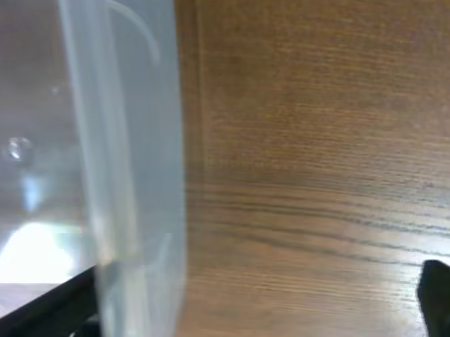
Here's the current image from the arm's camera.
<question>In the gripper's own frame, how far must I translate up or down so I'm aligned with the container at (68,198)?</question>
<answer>You'd move 25 mm down.</answer>
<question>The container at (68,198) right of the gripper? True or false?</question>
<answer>false</answer>
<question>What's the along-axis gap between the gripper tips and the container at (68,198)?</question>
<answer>81 mm along the approach axis.</answer>
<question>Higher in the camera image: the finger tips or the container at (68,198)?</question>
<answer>The container at (68,198) is higher in the camera image.</answer>
